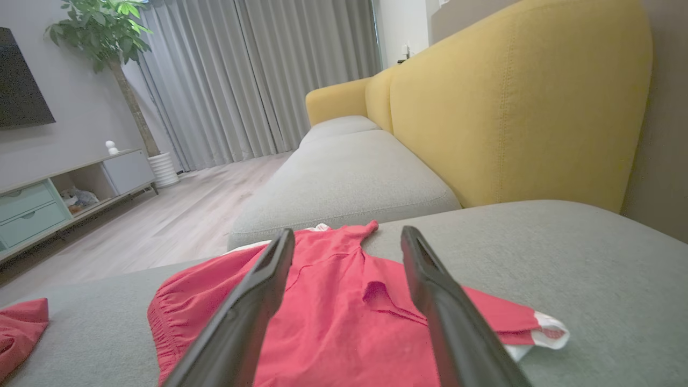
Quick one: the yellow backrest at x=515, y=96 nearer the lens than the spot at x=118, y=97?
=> yes
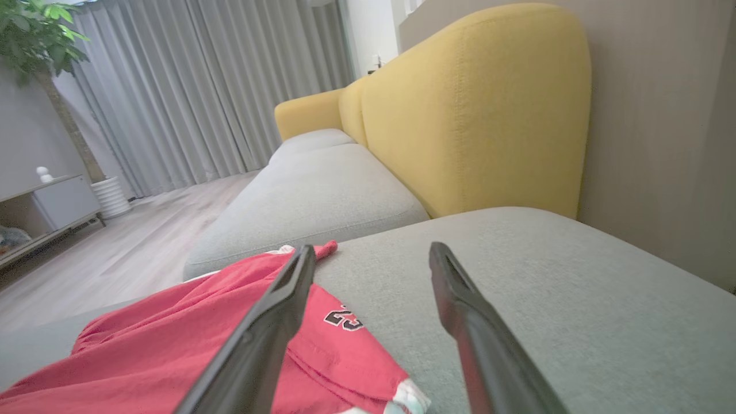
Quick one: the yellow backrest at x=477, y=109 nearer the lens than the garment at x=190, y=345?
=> no
